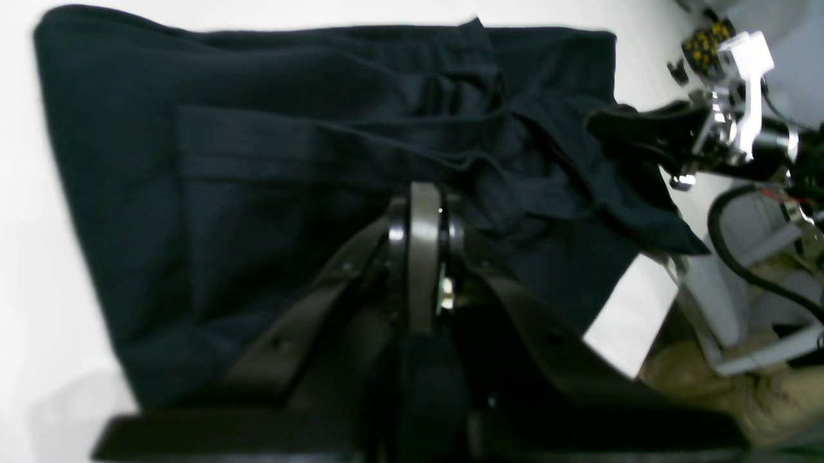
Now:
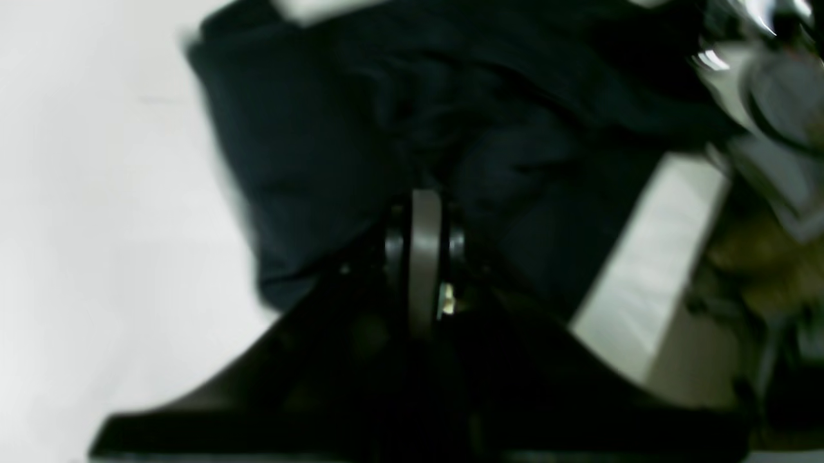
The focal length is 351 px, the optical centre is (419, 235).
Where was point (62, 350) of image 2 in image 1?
[60, 241]
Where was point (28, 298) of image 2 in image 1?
[48, 176]
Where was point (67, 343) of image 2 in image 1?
[69, 236]
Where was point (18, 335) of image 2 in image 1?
[21, 210]
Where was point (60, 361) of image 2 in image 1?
[53, 252]
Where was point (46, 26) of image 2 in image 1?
out of view
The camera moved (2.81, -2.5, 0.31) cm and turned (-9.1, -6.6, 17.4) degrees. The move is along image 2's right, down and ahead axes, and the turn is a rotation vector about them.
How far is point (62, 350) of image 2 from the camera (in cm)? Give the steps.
In image 1: (60, 241)
Lens distortion: small
Without the rotation = (60, 241) rotated by (9.1, 6.6, -17.4) degrees = (145, 278)
Disparity in x = 145 - 62 = 83 px
Pixels from centre = 145 - 419 = -274 px
Depth = (focal length * move right - pixels from centre * move ahead) / disparity = (351 * 2.81 - (-274) * 0.31) / 83 = (986.31 - (-84.94)) / 83 = 1071.25 / 83 = 12.9 cm
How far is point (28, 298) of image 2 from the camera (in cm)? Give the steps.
In image 1: (48, 176)
Lens distortion: too large to triangulate
Depth by eye ~ 12.3 cm
